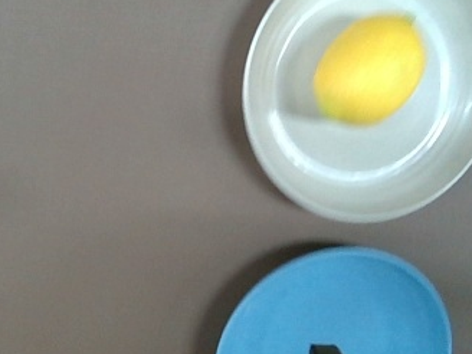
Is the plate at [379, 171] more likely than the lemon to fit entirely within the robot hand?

no

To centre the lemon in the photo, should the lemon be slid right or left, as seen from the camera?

left

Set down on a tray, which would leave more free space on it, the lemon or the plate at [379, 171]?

the lemon

